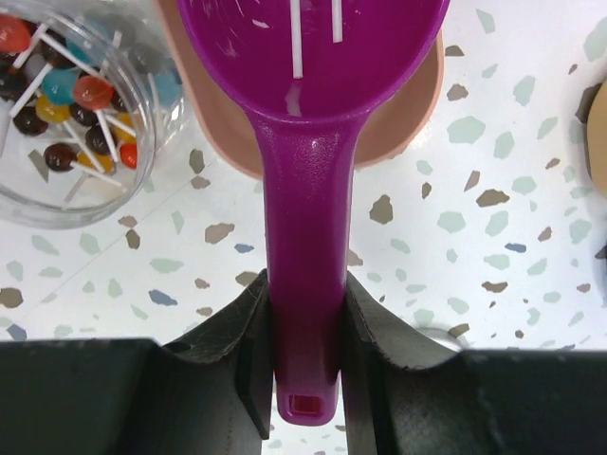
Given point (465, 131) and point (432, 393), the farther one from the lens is point (465, 131).
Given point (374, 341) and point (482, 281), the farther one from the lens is point (482, 281).
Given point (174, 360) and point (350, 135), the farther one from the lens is point (350, 135).
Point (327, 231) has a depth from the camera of 9.8 centimetres.
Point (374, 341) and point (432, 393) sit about 3.8 centimetres from each other.
